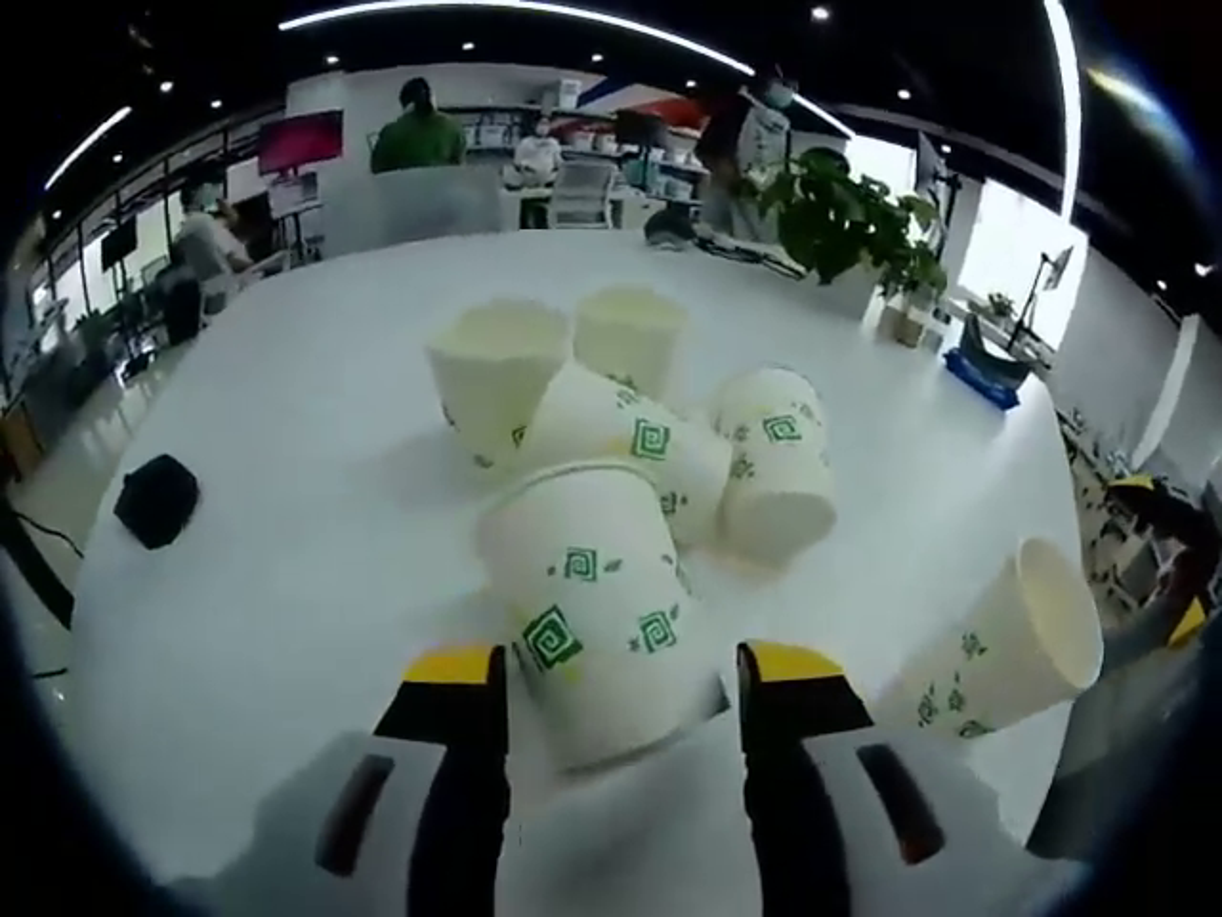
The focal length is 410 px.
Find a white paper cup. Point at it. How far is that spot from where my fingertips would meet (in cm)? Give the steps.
Where the fingertips would meet: at (611, 613), depth ≈ 12.4 cm
White paper cup: at (587, 419), depth ≈ 15.9 cm
Ahead = object depth − fingertip depth = 15.9 − 12.4 = 3.5 cm
Right of the fingertips ≈ -1.0 cm
Down from the fingertips ≈ -6.6 cm
Distance = √(ahead² + right² + down²) = √(3.5² + (-1.0)² + (-6.6)²) = 7.5 cm
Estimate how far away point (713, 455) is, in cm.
16.8
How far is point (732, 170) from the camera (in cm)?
119.0
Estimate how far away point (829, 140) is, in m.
3.875
